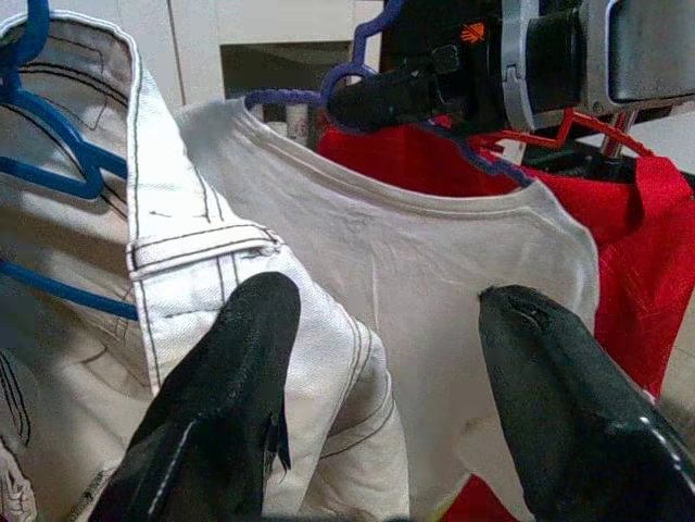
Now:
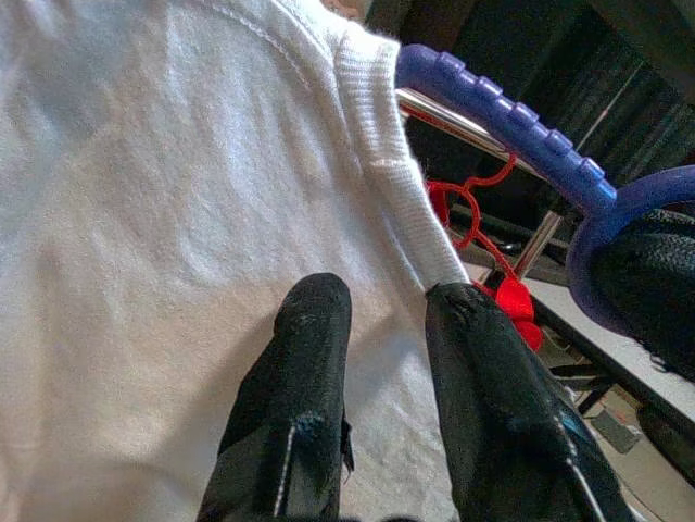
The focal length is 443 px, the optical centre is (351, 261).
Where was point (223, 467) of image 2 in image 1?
on the gripper
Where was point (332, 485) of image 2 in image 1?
on the gripper
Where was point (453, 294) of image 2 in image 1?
on the gripper
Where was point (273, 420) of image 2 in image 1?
on the gripper
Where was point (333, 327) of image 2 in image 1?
on the gripper
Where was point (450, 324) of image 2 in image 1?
on the gripper
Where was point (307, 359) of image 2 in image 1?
on the gripper
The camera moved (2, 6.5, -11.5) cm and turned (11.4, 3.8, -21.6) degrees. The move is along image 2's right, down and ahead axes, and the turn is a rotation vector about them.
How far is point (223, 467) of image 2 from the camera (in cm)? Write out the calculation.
In image 1: it moves with the camera, so can't triangulate
Depth ≈ 6.0 cm
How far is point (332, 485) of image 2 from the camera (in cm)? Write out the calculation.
In image 1: it moves with the camera, so can't triangulate
Depth ≈ 6.5 cm
